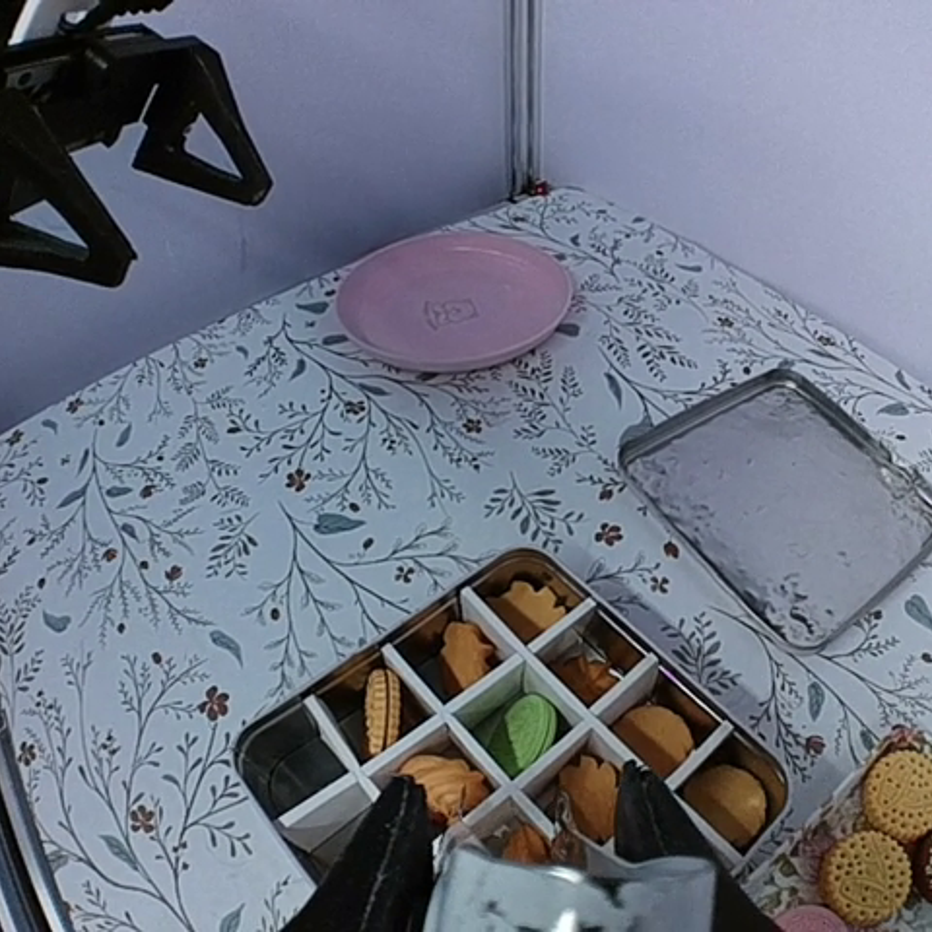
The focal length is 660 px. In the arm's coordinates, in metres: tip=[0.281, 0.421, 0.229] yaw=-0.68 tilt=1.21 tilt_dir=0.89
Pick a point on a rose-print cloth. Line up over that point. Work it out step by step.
Rose-print cloth: at (233, 509)
Where the gripper would land: (527, 917)
Error right in the image ~ -0.187 m
Error up in the image ~ 0.239 m
Image right, in the arm's axes = (cos(yaw), sin(yaw)) = (cos(-0.68), sin(-0.68)) = (0.778, -0.629)
Image up, in the arm's axes = (-sin(yaw), cos(yaw)) = (0.629, 0.778)
Move = error right * image right + error up * image up = -0.187 * (0.778, -0.629) + 0.239 * (0.629, 0.778) = (0.005, 0.304) m
Target = tip + move = (0.281, 0.421) + (0.005, 0.304) = (0.286, 0.725) m
Length of the move = sqrt(0.005**2 + 0.304**2) = 0.304 m
Lined up before moving (within 0.02 m)? 0.304 >= 0.02, so no
